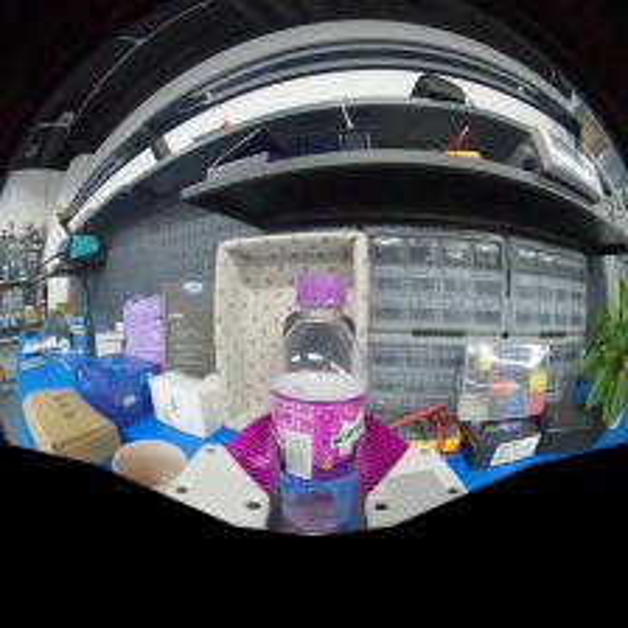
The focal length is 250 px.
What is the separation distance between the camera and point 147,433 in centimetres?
33.4

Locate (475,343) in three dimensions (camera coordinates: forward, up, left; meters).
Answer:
(0.337, -0.049, -0.262)

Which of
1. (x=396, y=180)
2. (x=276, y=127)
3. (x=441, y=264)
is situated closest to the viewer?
(x=396, y=180)

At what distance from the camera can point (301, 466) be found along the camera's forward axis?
108 mm

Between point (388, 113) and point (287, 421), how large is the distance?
574 mm

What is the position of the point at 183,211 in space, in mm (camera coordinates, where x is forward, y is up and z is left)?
(754, 374, 483)

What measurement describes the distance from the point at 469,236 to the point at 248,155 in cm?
46.6

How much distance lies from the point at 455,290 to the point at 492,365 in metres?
0.145

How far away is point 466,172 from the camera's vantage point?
0.790ft

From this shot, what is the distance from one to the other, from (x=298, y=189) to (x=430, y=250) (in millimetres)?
249

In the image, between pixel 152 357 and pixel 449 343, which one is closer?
pixel 449 343

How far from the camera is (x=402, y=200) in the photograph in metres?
0.417

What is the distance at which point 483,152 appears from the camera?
1.360ft

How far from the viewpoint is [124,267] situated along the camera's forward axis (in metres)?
0.905

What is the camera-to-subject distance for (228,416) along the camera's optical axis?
41.3 centimetres

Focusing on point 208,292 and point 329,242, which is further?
point 208,292

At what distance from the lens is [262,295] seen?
1.498ft

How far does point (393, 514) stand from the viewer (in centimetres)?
5.3

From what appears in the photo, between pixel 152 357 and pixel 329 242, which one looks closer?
pixel 329 242

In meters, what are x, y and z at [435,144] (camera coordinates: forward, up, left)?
(0.460, 0.438, -0.314)

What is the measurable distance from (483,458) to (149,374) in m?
0.638

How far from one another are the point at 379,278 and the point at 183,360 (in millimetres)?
420

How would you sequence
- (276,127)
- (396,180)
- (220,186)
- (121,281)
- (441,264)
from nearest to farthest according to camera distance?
(396,180) < (220,186) < (441,264) < (276,127) < (121,281)
